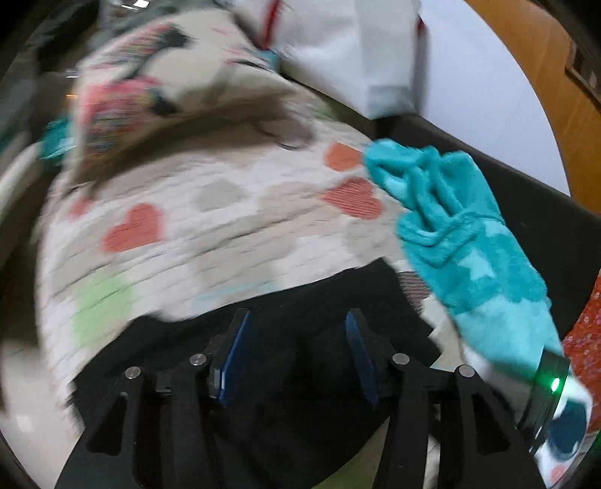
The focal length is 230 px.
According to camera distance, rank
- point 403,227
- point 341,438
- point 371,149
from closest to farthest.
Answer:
point 341,438, point 403,227, point 371,149

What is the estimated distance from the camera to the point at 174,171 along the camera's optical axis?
0.285 m

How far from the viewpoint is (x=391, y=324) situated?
9.10 inches

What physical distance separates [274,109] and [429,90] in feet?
1.311

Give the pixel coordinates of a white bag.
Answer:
(346,49)

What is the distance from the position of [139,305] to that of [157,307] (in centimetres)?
2.2

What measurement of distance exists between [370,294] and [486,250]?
0.188 metres

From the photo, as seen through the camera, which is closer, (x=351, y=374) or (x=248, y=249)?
(x=351, y=374)

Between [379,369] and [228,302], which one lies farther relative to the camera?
[228,302]

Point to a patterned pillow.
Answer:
[124,94]

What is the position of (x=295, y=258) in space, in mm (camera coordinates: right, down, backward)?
(-6, 6, -267)

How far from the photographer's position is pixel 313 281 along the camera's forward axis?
0.256 metres

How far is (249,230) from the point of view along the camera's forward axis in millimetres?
270

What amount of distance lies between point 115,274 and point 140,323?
8.1cm

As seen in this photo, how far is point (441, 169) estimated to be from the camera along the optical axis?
28.7cm

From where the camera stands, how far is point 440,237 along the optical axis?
26.8 centimetres

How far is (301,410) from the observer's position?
17.2 centimetres

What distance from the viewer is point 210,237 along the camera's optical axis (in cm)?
25.5

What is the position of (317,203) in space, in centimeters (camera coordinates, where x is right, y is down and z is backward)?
(2.4, -6.8, -31.1)

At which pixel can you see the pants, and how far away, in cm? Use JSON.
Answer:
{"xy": [301, 301], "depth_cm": 22.9}
